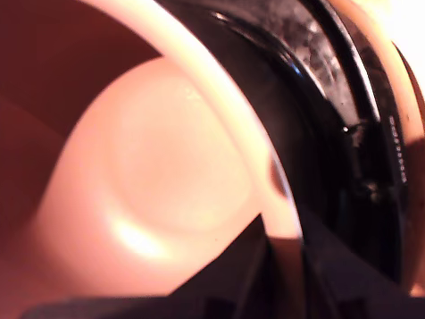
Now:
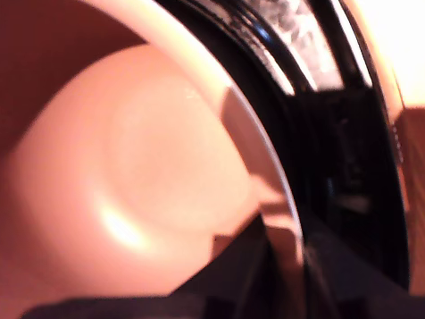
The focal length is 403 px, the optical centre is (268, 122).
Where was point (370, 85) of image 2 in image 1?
[378, 118]
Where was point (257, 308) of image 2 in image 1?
on the gripper
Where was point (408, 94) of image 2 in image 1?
out of view
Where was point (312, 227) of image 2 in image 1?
on the gripper
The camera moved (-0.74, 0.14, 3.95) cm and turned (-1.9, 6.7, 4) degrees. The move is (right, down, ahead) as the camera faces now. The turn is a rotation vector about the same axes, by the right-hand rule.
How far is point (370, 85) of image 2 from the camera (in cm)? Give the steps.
In image 1: (378, 118)
Lens distortion: small
With the camera's turn undone = (378, 118) rotated by (1.9, -6.7, -4) degrees = (328, 99)
Disparity in x = 328 - 370 = -42 px
Pixels from centre = 328 - 268 = 60 px
Depth = (focal length * move right - pixels from centre * move ahead) / disparity = (403 * (-0.74) - 60 * 3.95) / (-42) = (-298.22 - 237) / (-42) = -535.22 / (-42) = 12.7 cm
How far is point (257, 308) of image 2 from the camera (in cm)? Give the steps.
In image 1: it moves with the camera, so can't triangulate
Depth ≈ 9.4 cm
